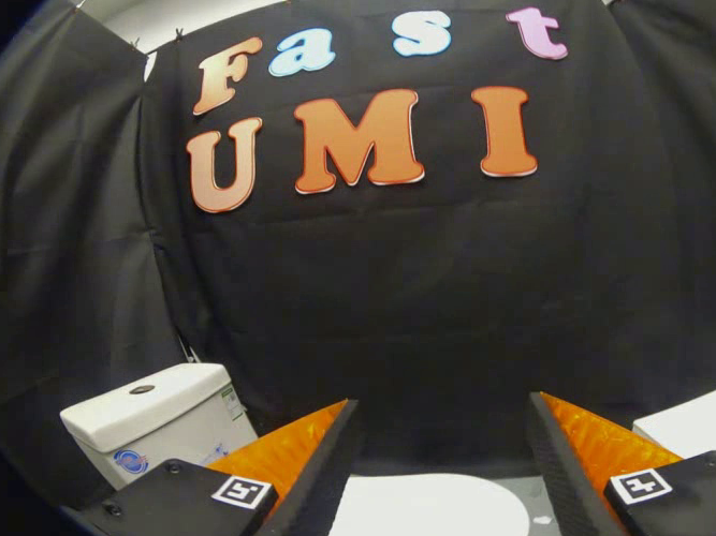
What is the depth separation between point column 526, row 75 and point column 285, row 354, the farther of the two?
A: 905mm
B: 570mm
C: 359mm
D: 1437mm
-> C: 359mm
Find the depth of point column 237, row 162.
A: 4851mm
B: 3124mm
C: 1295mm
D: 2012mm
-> C: 1295mm
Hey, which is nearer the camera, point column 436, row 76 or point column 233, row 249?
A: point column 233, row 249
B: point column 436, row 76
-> B: point column 436, row 76
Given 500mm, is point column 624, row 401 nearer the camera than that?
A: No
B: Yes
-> A: No
